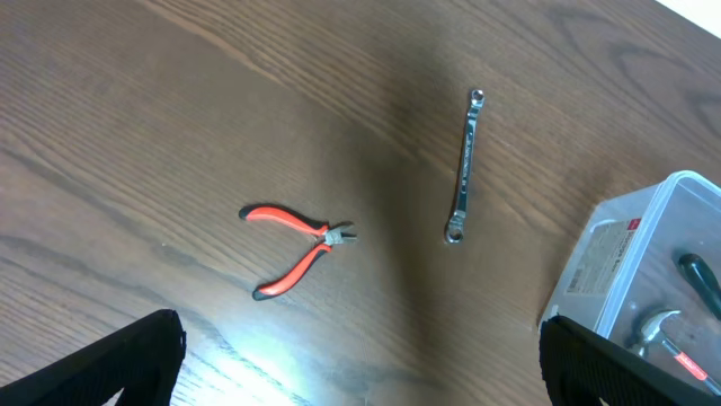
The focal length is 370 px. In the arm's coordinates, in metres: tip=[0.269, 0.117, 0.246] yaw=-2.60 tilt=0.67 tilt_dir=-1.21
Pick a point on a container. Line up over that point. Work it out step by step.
Container: at (622, 282)
Where the gripper would land: (321, 292)
Error right in the image ≈ 0.227 m
Error up in the image ≈ 0.012 m
Image right, in the arm's axes = (cos(yaw), sin(yaw)) = (cos(-2.60), sin(-2.60)) = (-0.857, -0.516)
Image up, in the arm's axes = (-sin(yaw), cos(yaw)) = (0.516, -0.857)
Move = error right × image right + error up × image up = 0.227 × (-0.857, -0.516) + 0.012 × (0.516, -0.857) = (-0.188, -0.127) m
Target = tip + move = (0.269, 0.117) + (-0.188, -0.127) = (0.081, -0.010) m
Length of the move = √((-0.188)² + (-0.127)²) = 0.227 m
Lined up before moving (within 0.02 m)? 0.227 ≥ 0.02, so no
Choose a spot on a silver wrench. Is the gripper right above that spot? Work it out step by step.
Silver wrench: at (454, 227)
Where the gripper would land: (321, 292)
Error right in the image ≈ 0.131 m
Error up in the image ≈ 0.065 m
Image right, in the arm's axes = (cos(yaw), sin(yaw)) = (cos(-2.60), sin(-2.60)) = (-0.857, -0.516)
Image up, in the arm's axes = (-sin(yaw), cos(yaw)) = (0.516, -0.857)
Move = error right × image right + error up × image up = 0.131 × (-0.857, -0.516) + 0.065 × (0.516, -0.857) = (-0.079, -0.123) m
Target = tip + move = (0.269, 0.117) + (-0.079, -0.123) = (0.190, -0.006) m
Length of the move = √((-0.079)² + (-0.123)²) = 0.146 m
Lined up (within 0.02 m)? 0.146 ≥ 0.02, so no
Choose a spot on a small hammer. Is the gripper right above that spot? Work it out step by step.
Small hammer: at (651, 336)
Where the gripper would land: (321, 292)
Error right in the image ≈ 0.335 m
Error up in the image ≈ -0.043 m
Image right, in the arm's axes = (cos(yaw), sin(yaw)) = (cos(-2.60), sin(-2.60)) = (-0.857, -0.516)
Image up, in the arm's axes = (-sin(yaw), cos(yaw)) = (0.516, -0.857)
Move = error right × image right + error up × image up = 0.335 × (-0.857, -0.516) + (-0.043) × (0.516, -0.857) = (-0.309, -0.136) m
Target = tip + move = (0.269, 0.117) + (-0.309, -0.136) = (-0.040, -0.019) m
Length of the move = √((-0.309)² + (-0.136)²) = 0.338 m
Lined up (within 0.02 m)? 0.338 ≥ 0.02, so no
